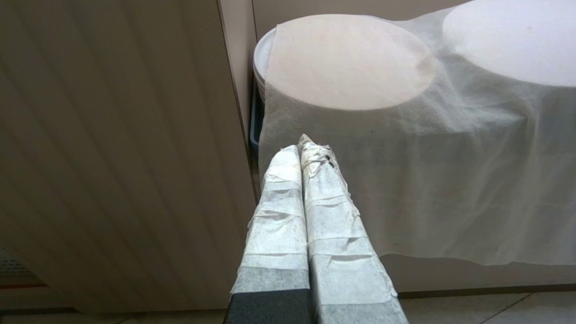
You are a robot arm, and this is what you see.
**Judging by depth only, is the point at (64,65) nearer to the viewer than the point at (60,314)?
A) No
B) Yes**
B

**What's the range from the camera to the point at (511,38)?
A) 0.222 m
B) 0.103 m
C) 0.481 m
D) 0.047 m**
C

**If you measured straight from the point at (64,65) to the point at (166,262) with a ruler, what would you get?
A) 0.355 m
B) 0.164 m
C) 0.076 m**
A

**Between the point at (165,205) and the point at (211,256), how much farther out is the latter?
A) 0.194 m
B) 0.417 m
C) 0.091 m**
C

